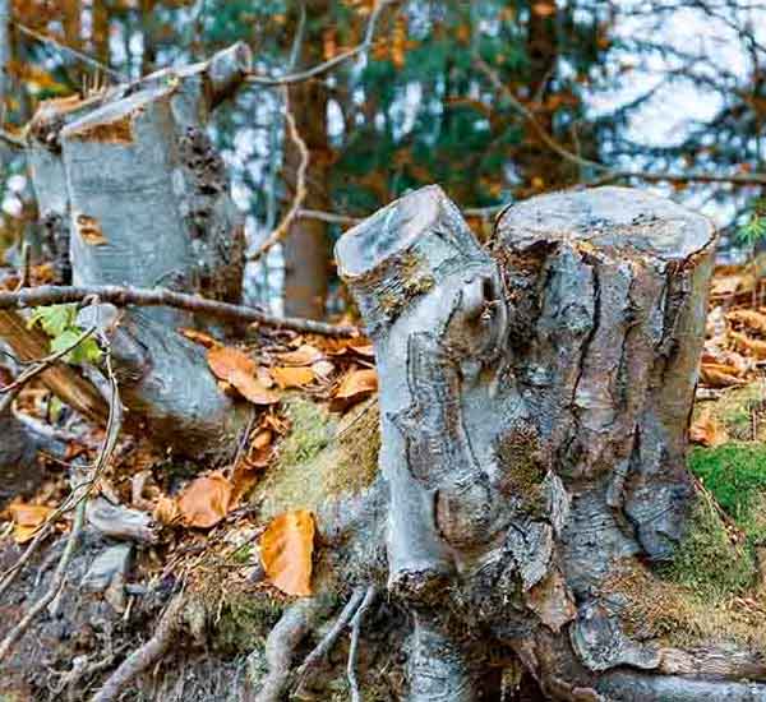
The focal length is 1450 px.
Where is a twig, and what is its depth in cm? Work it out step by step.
Pixel: (298, 189)
Edges: (257, 259), (286, 88)
Apparent size = √((286 - 257)² + (259 - 88)²) = 173 px
Real size ≈ 20.0 cm
Depth = focal length · real size / apparent size = 1450 · 20.0 / 173 = 167.6 cm
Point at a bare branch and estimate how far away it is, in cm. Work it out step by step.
Pixel: (69, 51)
Edges: (13, 22), (127, 79)
Apparent size = √((127 - 13)² + (79 - 22)²) = 127 px
Real size ≈ 16.5 cm
Depth = focal length · real size / apparent size = 1450 · 16.5 / 127 = 188.4 cm
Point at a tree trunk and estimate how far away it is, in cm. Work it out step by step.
Pixel: (148, 232)
Edges: (129, 87), (183, 451)
Apparent size = √((183 - 129)² + (451 - 87)²) = 368 px
Real size ≈ 32.7 cm
Depth = focal length · real size / apparent size = 1450 · 32.7 / 368 = 128.8 cm
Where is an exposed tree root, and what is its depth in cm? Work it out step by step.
Pixel: (331, 636)
Edges: (296, 687), (363, 589)
Apparent size = √((363 - 296)² + (687 - 589)²) = 119 px
Real size ≈ 8.8 cm
Depth = focal length · real size / apparent size = 1450 · 8.8 / 119 = 107.2 cm
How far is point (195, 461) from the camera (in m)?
1.26
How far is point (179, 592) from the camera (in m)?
1.17
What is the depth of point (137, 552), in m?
1.23
